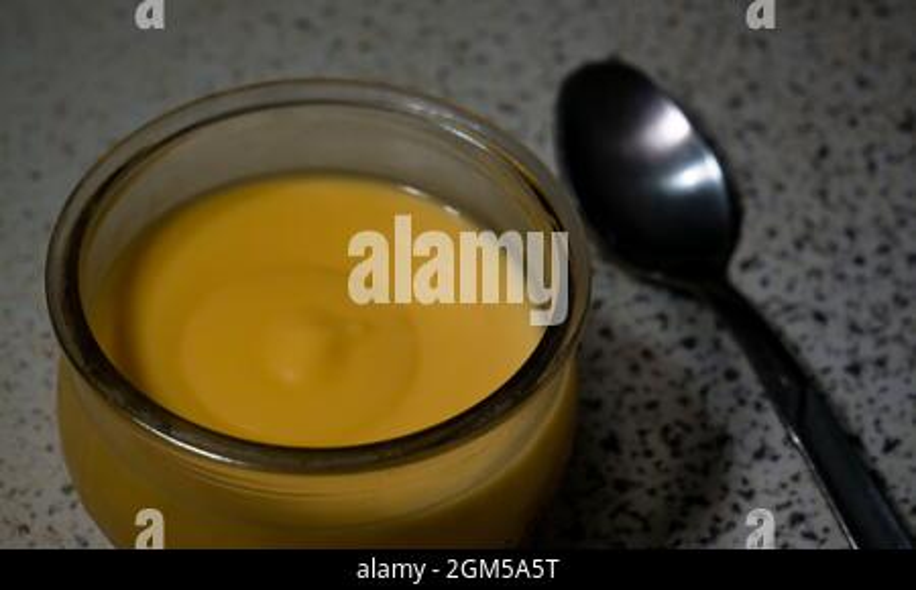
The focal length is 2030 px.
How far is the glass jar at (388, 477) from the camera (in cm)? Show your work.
Endpoints: (47, 304), (587, 304)
True span: about 8.0 cm
Span in the image = 587 - 47 = 540 px
Depth = focal length * true span / span in the image = 2030 * 8.0 / 540 = 30.1 cm
